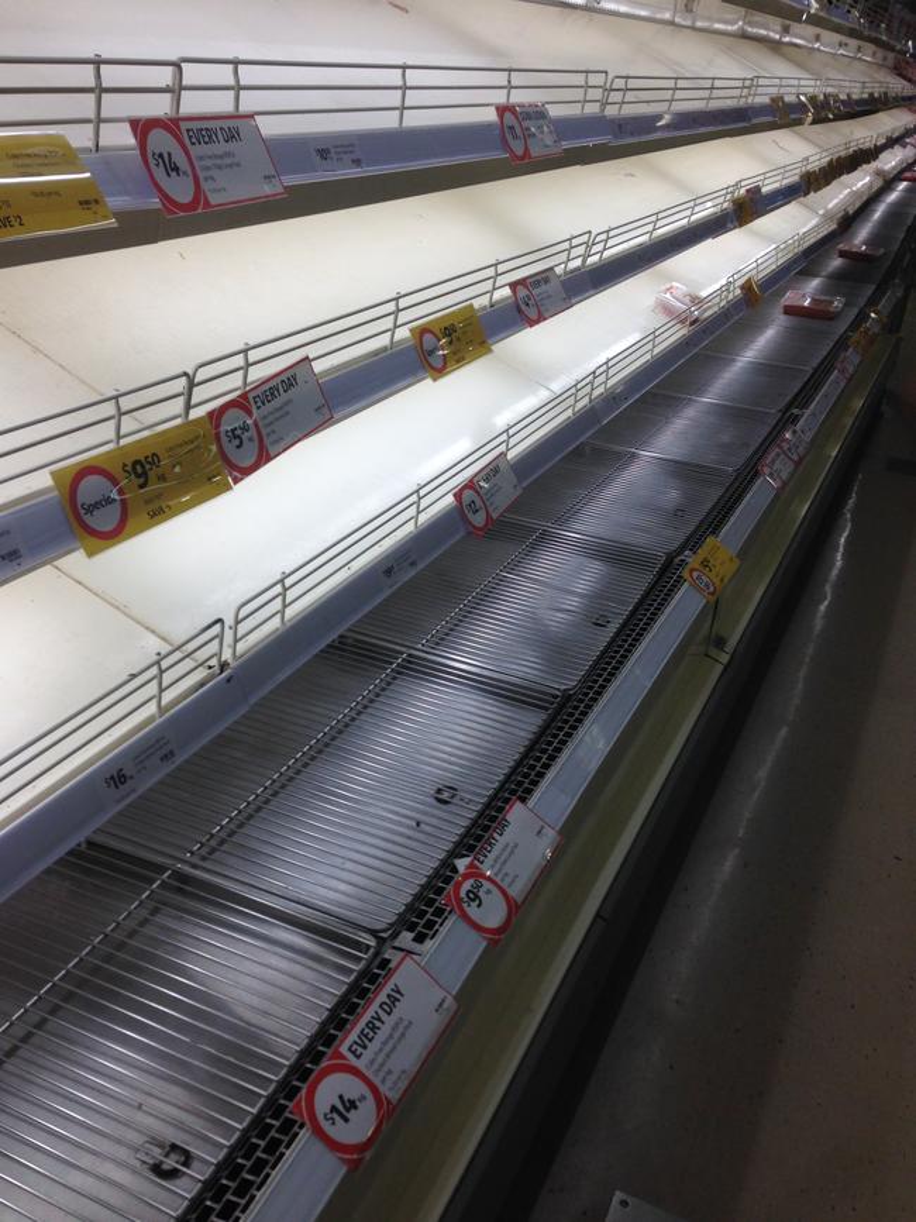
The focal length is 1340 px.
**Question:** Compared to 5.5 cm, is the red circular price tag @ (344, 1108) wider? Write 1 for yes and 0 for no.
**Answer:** 1

